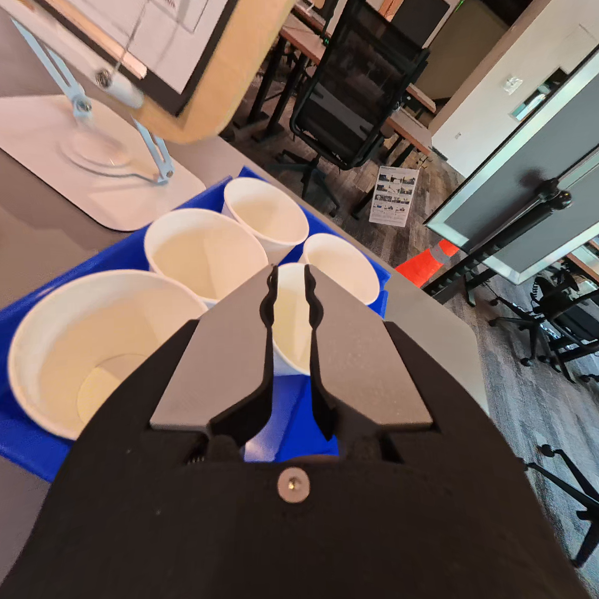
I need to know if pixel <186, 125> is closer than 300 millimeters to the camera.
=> yes
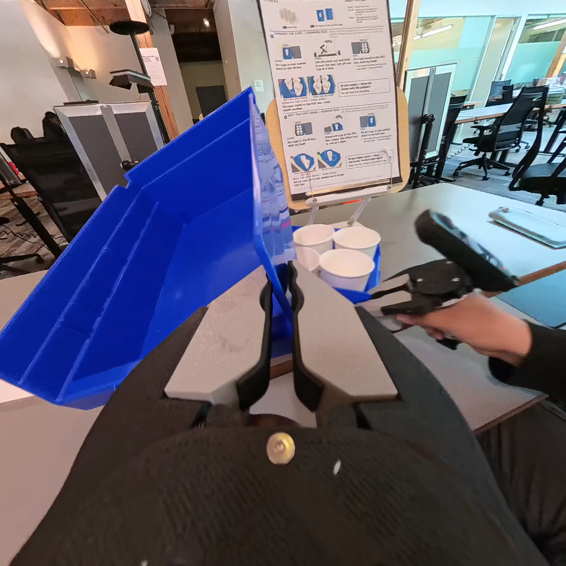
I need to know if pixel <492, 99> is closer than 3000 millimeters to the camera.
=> no
